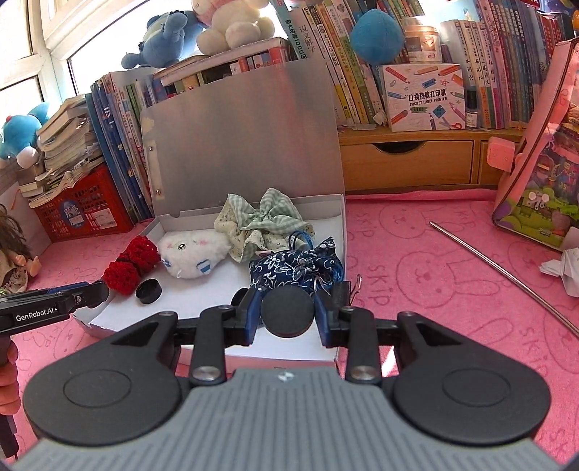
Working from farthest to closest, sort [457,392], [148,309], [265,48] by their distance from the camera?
[265,48] → [148,309] → [457,392]

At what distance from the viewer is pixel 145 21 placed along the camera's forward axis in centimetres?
44.9

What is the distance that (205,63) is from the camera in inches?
13.42

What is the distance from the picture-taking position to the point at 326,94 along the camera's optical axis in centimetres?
31.3

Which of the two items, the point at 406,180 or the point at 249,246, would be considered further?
the point at 406,180

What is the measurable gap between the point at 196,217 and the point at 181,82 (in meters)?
0.22

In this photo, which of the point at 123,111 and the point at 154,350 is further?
the point at 123,111

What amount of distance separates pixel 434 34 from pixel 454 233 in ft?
0.90

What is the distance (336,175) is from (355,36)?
20.2 cm

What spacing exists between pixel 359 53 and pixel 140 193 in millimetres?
441

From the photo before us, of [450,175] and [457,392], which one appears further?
[450,175]

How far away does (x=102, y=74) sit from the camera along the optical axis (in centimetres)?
54.1

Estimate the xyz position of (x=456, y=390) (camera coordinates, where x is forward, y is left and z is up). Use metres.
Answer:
(0.043, -0.038, -0.035)

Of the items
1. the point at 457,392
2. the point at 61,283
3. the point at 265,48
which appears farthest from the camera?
the point at 61,283

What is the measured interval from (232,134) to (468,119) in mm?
345

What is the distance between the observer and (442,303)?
20.8 centimetres

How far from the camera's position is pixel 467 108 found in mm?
291

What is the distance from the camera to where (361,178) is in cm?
37.6

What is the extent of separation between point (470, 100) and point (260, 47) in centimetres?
30.9

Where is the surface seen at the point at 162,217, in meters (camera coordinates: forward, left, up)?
(0.411, 0.205, 0.022)

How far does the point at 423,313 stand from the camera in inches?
8.14

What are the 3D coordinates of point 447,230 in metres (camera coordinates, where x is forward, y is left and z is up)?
(0.282, -0.193, 0.001)

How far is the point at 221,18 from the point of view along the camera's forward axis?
1.105ft
